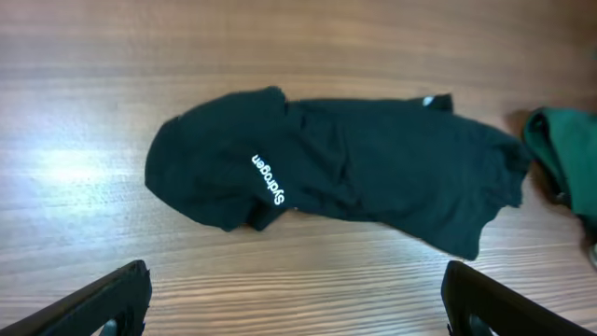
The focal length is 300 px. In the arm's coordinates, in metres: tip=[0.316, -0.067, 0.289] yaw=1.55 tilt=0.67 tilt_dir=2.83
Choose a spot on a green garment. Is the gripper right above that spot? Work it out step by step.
Green garment: pixel (386, 161)
Where the gripper would land: (245, 235)
Offset right in the picture ≈ 0.198 m
Offset up in the picture ≈ 0.105 m
Picture right, in the arm's axes = (cos(yaw), sin(yaw)) = (cos(1.55), sin(1.55)) = (0.021, 1.000)
Picture up, in the arm's axes = (-sin(yaw), cos(yaw)) = (-1.000, 0.021)
Move = offset right × picture right + offset up × picture up = 0.198 × (0.021, 1.000) + 0.105 × (-1.000, 0.021) = (-0.101, 0.200) m
Goal = tip + move = (0.316, -0.067) + (-0.101, 0.200) = (0.215, 0.133) m
Distance to move = √((-0.101)² + 0.200²) = 0.224 m
Lined up (within 0.02 m)? 0.224 ≥ 0.02, so no
